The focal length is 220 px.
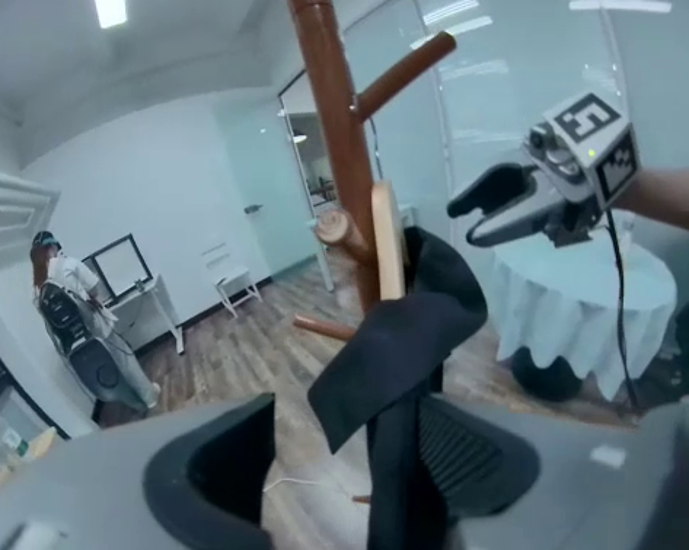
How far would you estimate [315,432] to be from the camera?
3.345ft

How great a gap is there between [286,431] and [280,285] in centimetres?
194.7

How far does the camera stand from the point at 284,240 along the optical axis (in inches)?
115.44

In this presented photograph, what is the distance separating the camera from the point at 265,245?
2779mm

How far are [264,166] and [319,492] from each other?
123.64 inches

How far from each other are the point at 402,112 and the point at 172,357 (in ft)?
10.066

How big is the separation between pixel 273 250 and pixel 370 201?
2.865 meters

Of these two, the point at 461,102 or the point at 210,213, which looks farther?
the point at 210,213

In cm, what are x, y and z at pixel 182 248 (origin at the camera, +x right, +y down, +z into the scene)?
(-182.3, -33.0, 217.1)

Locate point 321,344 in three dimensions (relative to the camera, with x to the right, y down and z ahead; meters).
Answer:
(-0.184, 0.541, 1.656)

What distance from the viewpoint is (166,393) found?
1393 millimetres

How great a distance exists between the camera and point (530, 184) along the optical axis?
17.3 centimetres

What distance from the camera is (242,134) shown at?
2.327m

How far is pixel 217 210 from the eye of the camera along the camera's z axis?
2.344 metres

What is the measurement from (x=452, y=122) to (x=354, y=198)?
5.434ft

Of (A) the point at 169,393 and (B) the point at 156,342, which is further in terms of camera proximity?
(B) the point at 156,342

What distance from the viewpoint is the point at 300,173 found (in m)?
2.879

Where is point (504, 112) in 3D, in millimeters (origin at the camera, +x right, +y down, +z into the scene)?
(961, -1012, 998)

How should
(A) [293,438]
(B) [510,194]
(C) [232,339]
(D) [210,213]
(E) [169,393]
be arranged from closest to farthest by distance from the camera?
(B) [510,194] → (A) [293,438] → (E) [169,393] → (C) [232,339] → (D) [210,213]

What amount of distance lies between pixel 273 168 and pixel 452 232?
7.498ft

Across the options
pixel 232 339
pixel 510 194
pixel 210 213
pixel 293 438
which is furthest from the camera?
pixel 210 213

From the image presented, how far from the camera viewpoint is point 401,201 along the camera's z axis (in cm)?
187.8
